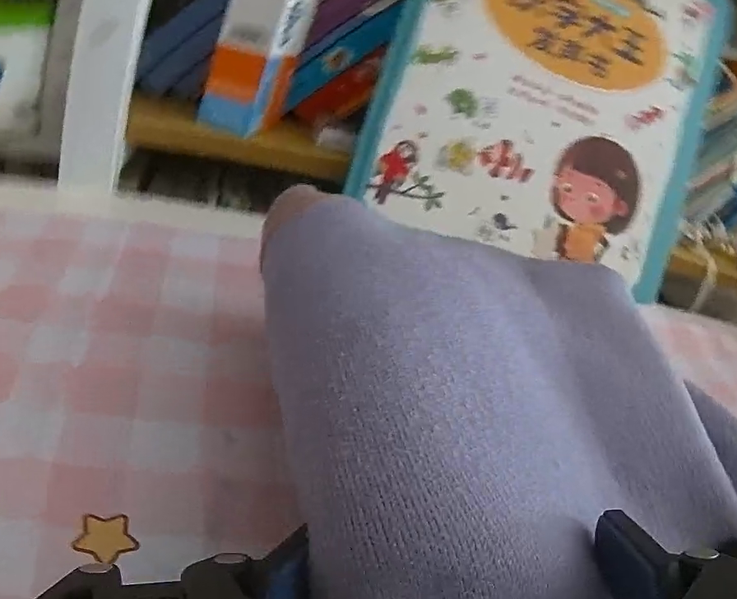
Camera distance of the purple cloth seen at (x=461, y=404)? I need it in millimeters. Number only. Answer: 152
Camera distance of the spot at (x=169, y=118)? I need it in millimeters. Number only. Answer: 396
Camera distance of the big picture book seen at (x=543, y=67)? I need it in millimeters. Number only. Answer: 396
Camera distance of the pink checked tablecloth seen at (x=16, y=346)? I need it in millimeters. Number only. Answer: 228
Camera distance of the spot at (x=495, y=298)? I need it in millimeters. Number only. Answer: 205
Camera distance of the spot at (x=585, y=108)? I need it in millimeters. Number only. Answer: 405
